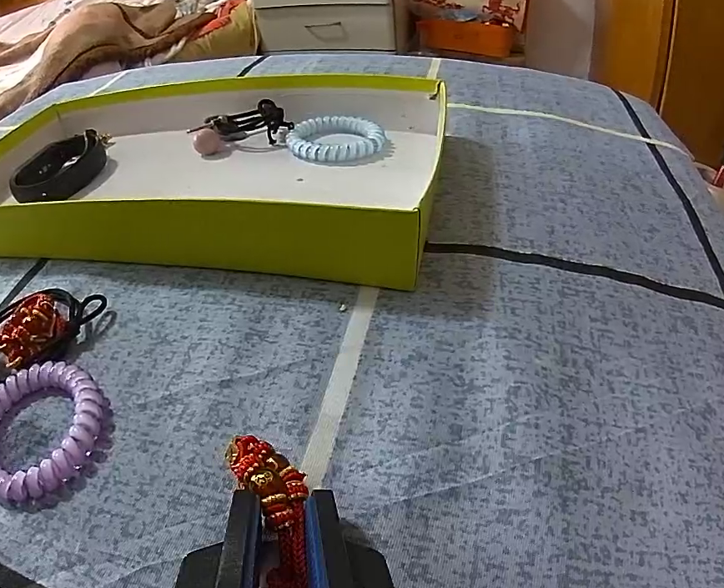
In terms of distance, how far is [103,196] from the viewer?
9.79 inches

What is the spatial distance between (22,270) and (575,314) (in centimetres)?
23.9

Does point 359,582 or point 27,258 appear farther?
point 27,258

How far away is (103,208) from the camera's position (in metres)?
0.18

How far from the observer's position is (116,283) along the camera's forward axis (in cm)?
19.3

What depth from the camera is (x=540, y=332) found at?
6.57 inches

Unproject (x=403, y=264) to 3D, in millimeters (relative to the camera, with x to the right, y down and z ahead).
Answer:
(14, -10, 176)

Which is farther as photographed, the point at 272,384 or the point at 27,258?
the point at 27,258

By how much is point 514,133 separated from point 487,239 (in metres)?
0.12

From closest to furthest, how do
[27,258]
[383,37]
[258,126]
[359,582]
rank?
1. [359,582]
2. [27,258]
3. [258,126]
4. [383,37]

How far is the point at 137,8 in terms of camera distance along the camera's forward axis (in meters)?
1.22

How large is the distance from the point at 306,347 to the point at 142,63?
1050 millimetres

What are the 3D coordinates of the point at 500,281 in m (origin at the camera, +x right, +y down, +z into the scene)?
(0.052, -0.006, 0.187)

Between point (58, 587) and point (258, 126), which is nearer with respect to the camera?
point (58, 587)

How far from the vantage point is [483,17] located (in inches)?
56.25

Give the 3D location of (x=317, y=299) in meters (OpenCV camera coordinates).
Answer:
(-0.016, 0.002, 0.181)

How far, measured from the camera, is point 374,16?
49.00 inches

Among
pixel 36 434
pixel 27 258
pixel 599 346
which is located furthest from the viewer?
pixel 27 258

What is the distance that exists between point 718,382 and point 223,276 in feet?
0.62

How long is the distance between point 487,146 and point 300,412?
0.661 ft

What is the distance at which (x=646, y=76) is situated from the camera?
0.91m

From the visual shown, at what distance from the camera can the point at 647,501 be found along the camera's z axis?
4.70 inches

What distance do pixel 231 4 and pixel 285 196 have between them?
140.9cm
